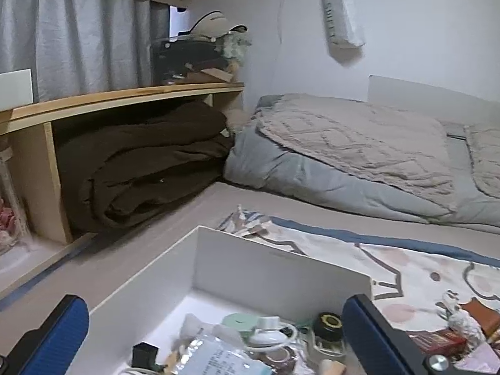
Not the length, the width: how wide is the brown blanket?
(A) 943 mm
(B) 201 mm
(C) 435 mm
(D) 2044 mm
(B) 201 mm
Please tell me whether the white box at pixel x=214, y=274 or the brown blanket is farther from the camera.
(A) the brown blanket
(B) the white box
(A) the brown blanket
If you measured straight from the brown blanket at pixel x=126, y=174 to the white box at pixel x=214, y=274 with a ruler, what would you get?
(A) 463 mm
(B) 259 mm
(B) 259 mm
